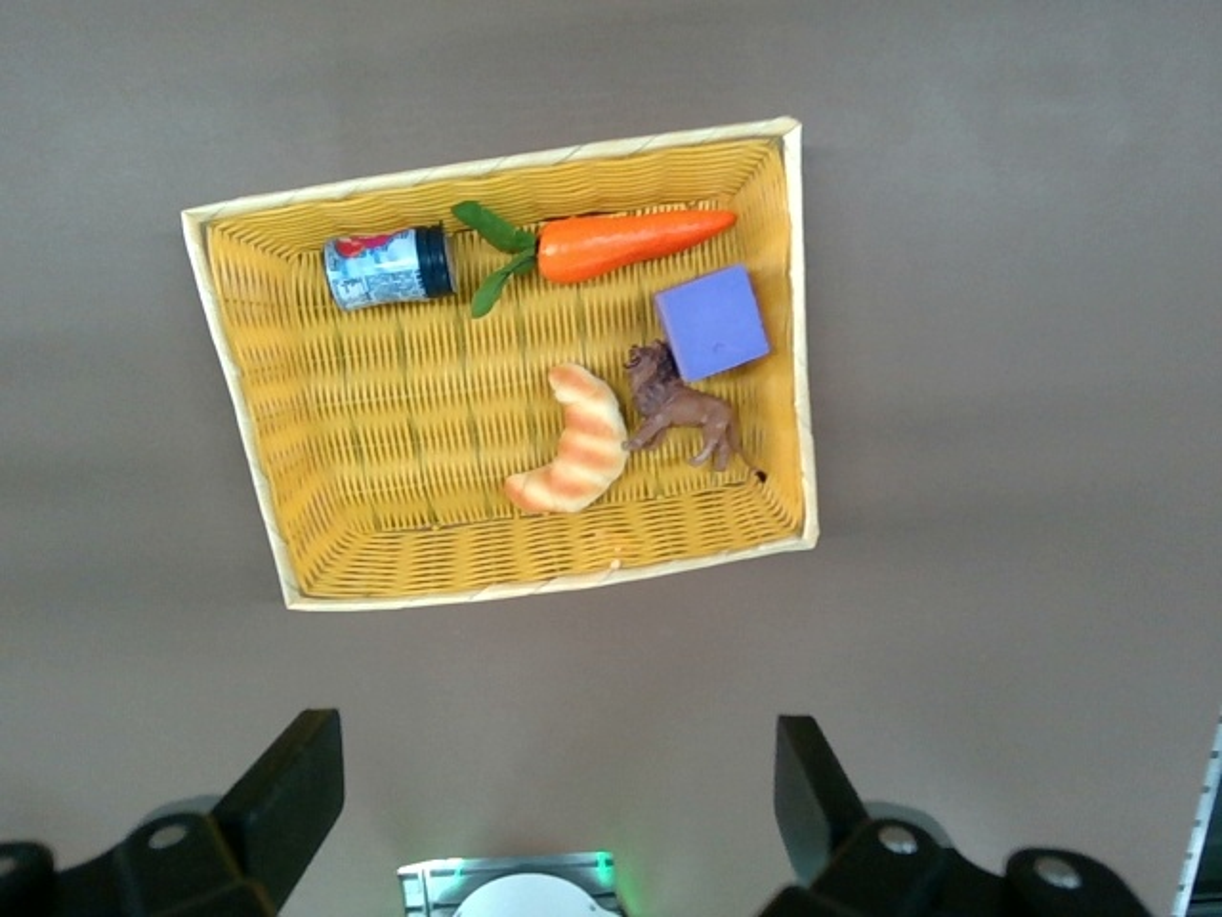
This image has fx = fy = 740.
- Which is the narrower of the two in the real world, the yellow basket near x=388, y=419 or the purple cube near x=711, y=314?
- the purple cube
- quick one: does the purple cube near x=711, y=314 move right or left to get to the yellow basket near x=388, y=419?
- left
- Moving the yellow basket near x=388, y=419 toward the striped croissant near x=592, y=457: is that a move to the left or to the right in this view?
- right
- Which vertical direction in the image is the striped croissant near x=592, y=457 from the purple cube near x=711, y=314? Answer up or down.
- down
